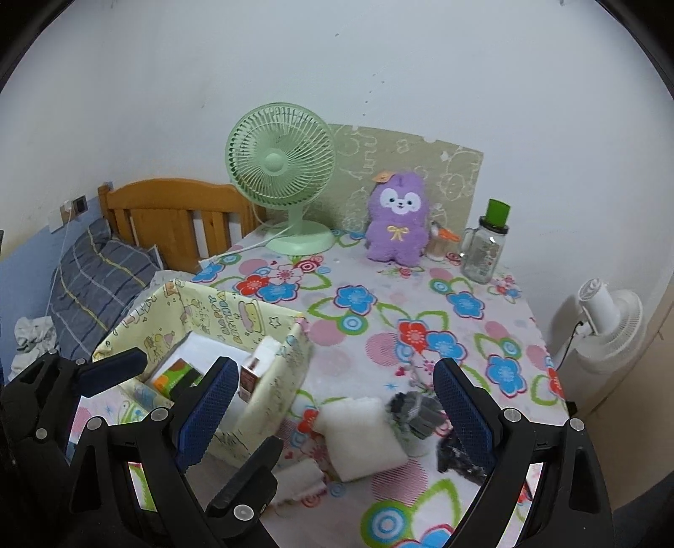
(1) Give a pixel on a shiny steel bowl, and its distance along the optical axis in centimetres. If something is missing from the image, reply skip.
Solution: skip
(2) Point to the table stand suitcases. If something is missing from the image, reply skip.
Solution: skip
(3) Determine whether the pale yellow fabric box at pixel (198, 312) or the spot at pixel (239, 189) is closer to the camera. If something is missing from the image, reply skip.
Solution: The pale yellow fabric box at pixel (198, 312)
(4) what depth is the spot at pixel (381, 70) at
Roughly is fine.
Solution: 44 cm
